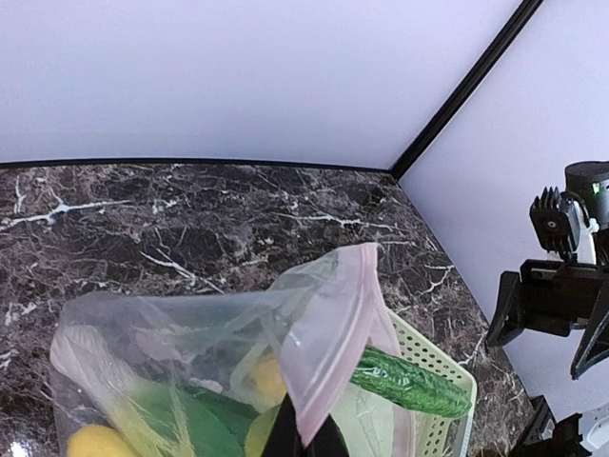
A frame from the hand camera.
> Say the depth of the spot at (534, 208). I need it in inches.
8.1
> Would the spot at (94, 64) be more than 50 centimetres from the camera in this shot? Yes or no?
No
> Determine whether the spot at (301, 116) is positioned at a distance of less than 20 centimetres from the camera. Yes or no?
No
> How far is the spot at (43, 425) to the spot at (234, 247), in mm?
338
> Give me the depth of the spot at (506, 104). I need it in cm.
63.0
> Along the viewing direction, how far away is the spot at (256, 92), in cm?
50.8
